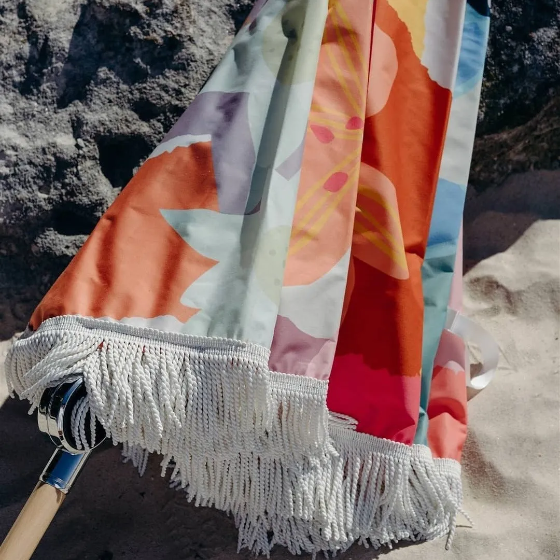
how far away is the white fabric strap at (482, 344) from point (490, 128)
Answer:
28.6 cm.
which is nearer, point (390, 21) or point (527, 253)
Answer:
Point (390, 21).
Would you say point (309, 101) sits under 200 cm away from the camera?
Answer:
Yep.
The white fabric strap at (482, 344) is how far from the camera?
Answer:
105.7 cm.
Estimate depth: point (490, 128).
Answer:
114.5 cm.
